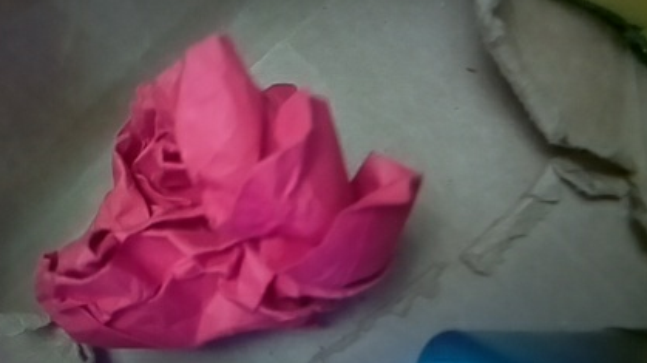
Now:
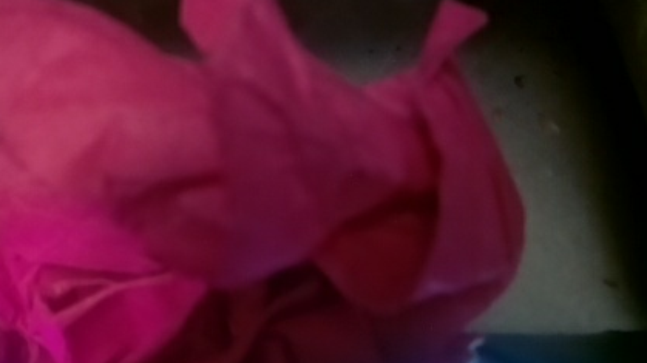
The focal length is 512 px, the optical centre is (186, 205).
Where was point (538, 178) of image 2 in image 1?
[434, 7]
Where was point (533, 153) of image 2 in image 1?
out of view
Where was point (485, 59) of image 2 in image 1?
out of view
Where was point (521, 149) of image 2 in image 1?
out of view
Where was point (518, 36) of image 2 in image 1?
out of view
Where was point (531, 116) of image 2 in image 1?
out of view
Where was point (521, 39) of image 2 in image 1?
out of view
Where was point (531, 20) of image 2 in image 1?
out of view
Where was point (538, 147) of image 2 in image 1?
out of view
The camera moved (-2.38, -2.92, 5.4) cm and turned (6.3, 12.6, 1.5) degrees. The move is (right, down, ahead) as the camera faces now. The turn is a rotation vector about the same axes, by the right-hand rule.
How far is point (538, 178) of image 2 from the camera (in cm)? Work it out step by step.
In image 1: (434, 7)
Lens distortion: too large to triangulate
Depth by eye ≈ 7.4 cm
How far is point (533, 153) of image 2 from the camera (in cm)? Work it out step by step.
In image 1: out of view, so can't triangulate
Depth by eye ≈ 7.5 cm
